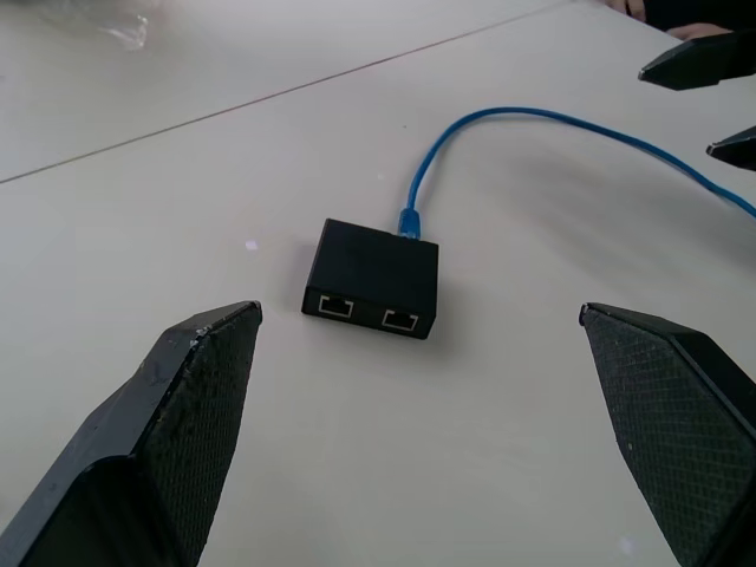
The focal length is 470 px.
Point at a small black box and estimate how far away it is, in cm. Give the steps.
Pixel: (373, 278)
Edge pixels: (314, 265), (435, 294)
Span in pixels = √((435 - 314)² + (294 - 265)²) = 124 px
Physical span ≈ 5.1 cm
Distance from the camera = focal length · physical span / span in pixels = 470 · 5.1 / 124 = 19.3 cm
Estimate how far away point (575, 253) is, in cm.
25.3
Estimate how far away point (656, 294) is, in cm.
24.6
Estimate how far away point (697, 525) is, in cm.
6.4
